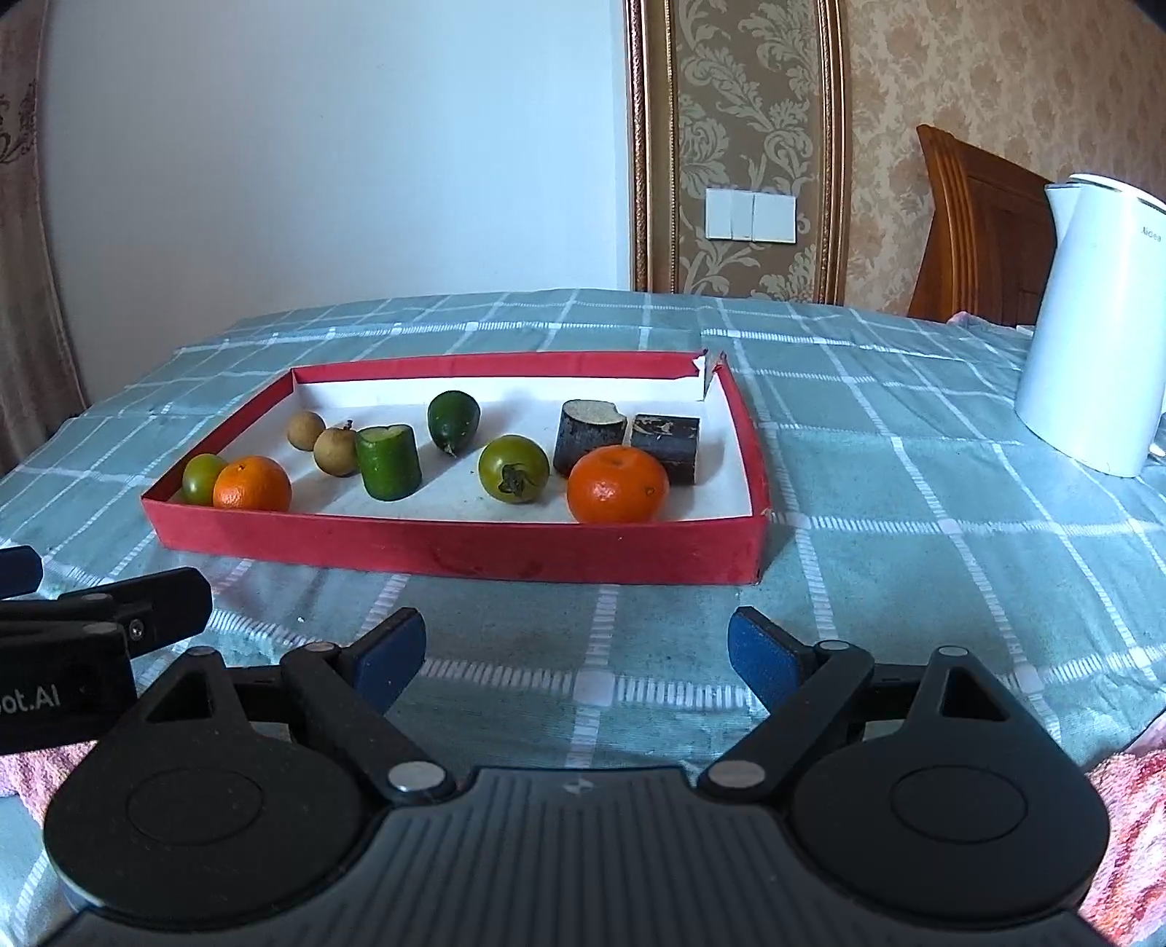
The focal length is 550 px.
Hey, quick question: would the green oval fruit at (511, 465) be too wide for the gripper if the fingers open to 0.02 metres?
Yep
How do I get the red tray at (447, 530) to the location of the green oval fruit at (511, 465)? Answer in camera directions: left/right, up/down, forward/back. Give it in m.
Right: 0.020 metres / up: 0.027 metres / forward: 0.048 metres
